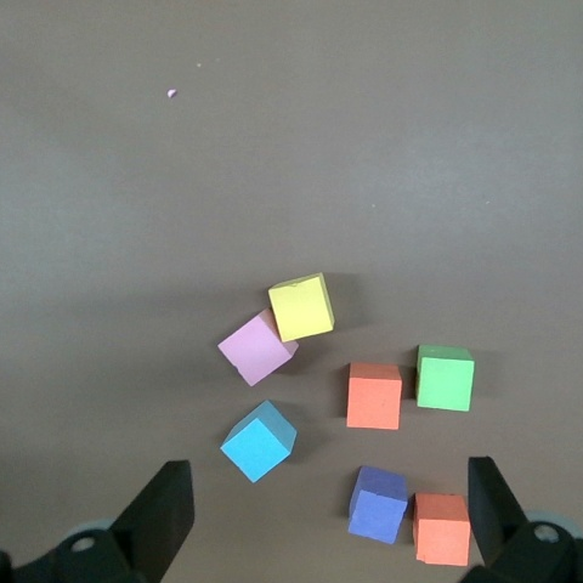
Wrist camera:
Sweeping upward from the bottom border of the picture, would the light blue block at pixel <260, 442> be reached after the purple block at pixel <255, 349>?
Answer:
no
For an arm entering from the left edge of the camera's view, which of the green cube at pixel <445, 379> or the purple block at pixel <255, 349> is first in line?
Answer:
the purple block
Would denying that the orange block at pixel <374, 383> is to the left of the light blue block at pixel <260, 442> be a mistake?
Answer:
no
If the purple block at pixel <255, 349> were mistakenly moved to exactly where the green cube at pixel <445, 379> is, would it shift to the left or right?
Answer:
right
